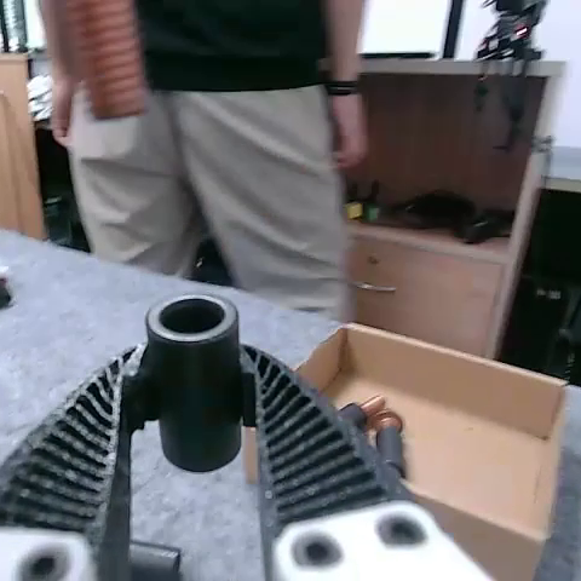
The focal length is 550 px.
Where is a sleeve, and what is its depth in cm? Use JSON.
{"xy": [191, 381], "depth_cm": 11.6}
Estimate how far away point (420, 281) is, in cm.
96.2
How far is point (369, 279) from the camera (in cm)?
100.6
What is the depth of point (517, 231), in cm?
90.8
